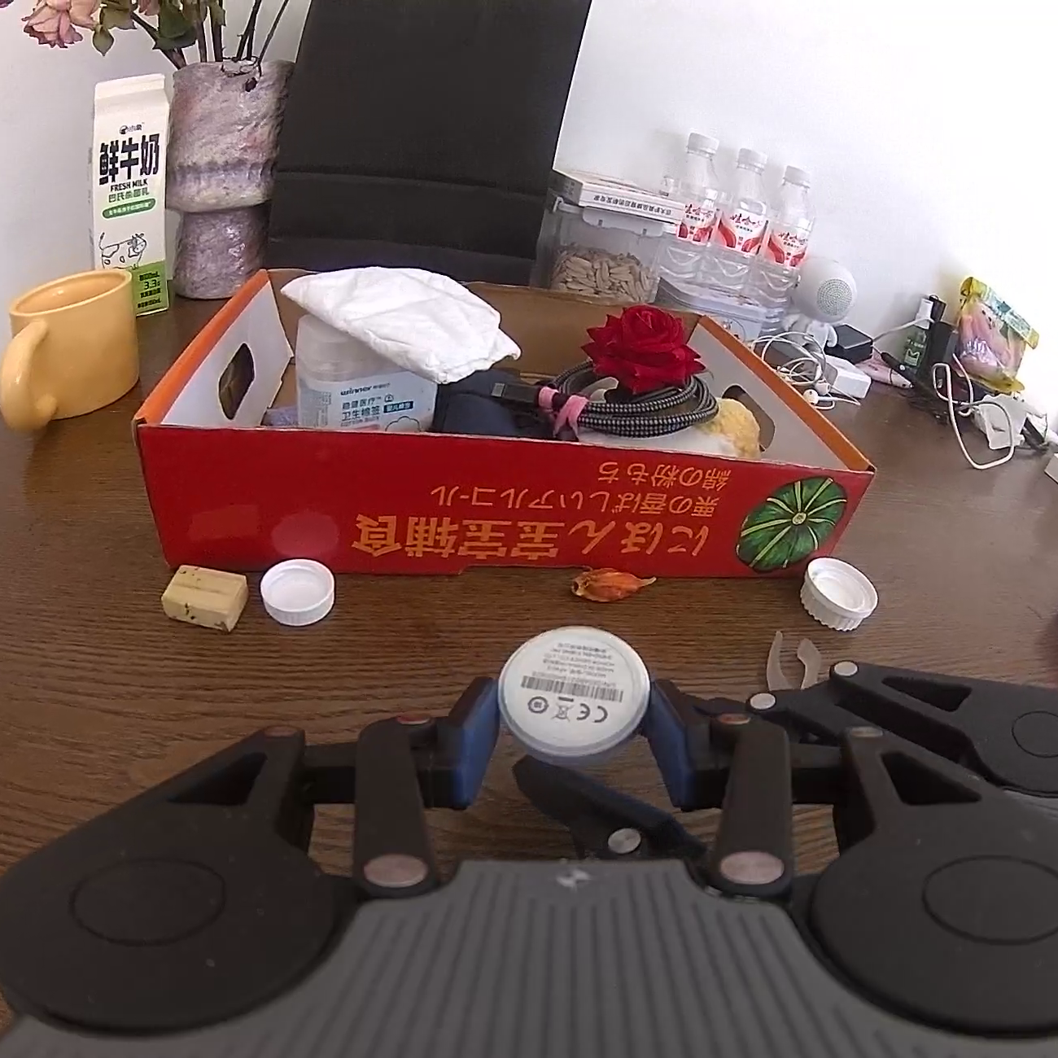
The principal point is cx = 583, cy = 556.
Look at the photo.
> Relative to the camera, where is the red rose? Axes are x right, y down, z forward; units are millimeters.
(35, -102, 303)
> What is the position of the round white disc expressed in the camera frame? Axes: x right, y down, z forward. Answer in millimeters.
(-1, 36, 136)
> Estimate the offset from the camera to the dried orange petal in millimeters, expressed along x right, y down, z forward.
(15, 18, 265)
